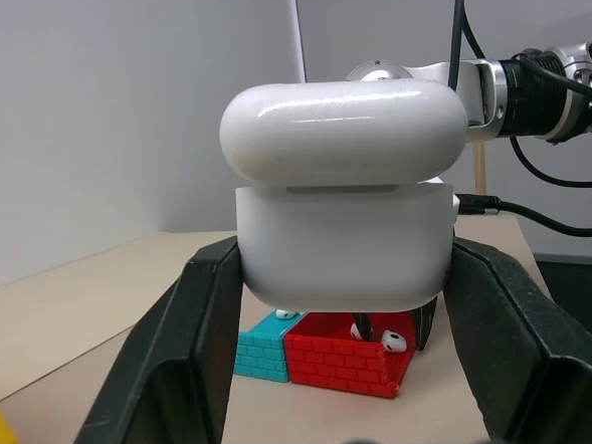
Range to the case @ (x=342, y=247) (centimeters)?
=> It's 8.7 centimeters away.
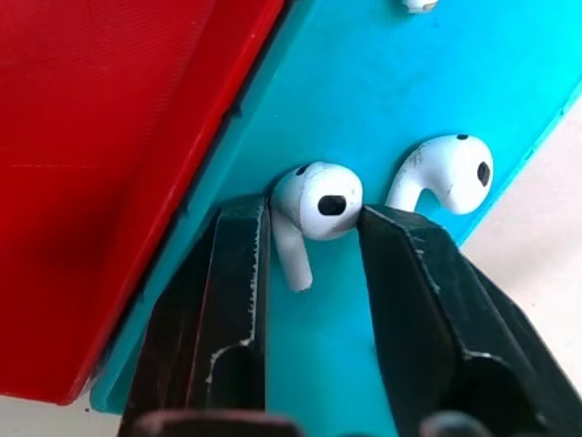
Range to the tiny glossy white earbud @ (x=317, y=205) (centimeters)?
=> It's 9.2 centimeters away.
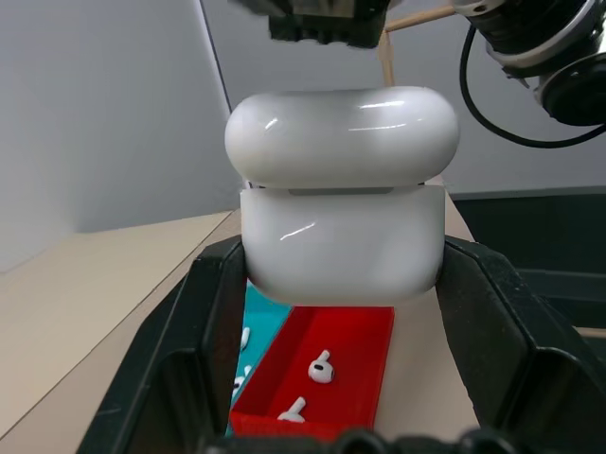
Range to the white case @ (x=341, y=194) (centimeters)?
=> It's 8.8 centimeters away.
